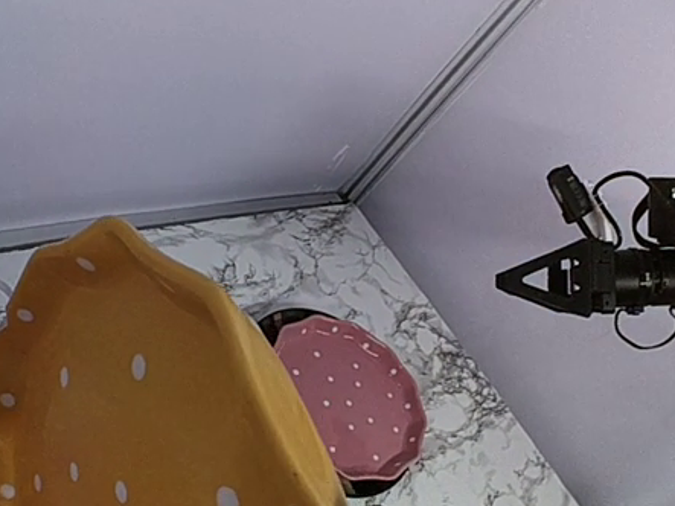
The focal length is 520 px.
> What depth does the camera see the yellow plate seen at (x=140, y=432) at? Roughly is fine. Reply in plain English.
Somewhere near 137 millimeters.
> depth from camera for the point at (x=186, y=17)
Roughly is fine. Reply in plain English.
I'd estimate 396 millimeters.
> what depth is the point at (x=425, y=489) at
Roughly is fine. Reply in plain English.
It's 541 millimeters away.
> Okay, how far behind the point at (x=0, y=113) does the point at (x=335, y=26) sit? Roughly is fine. Reply in plain English.
185 millimeters.
